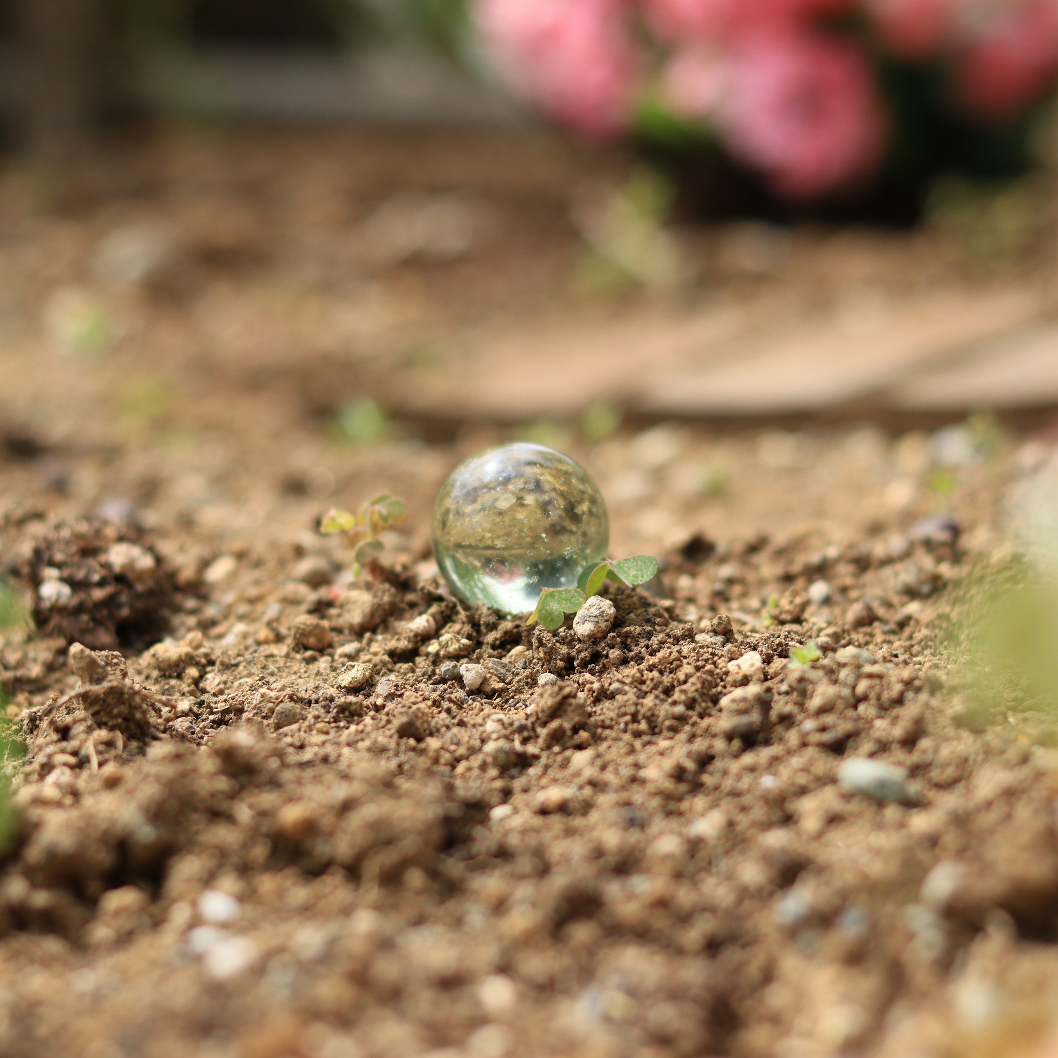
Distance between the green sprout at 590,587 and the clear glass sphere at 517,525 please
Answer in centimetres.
1.4 centimetres.
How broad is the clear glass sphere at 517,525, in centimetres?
2.5 centimetres.
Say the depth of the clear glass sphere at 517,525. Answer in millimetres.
275 millimetres.
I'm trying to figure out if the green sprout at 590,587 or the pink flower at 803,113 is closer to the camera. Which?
The green sprout.
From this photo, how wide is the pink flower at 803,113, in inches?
2.0 inches.
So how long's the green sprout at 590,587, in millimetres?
20 millimetres.
